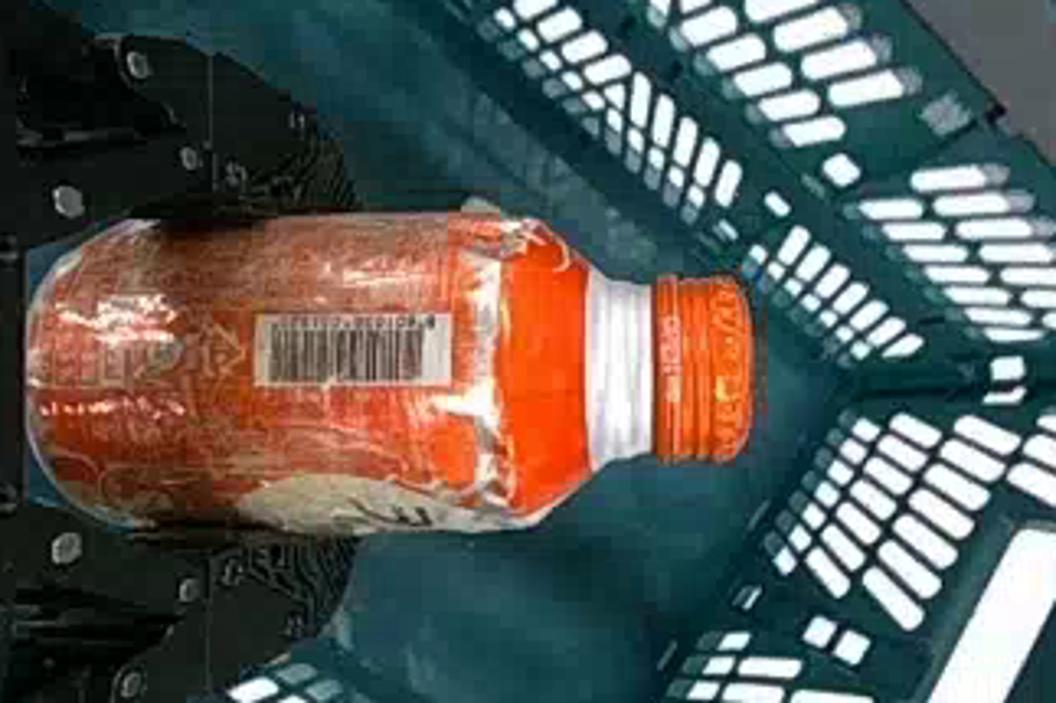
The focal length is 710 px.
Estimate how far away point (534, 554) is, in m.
0.373
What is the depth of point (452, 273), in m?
0.133
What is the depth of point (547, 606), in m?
0.376
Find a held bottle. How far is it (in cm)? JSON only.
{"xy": [331, 367], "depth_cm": 13.1}
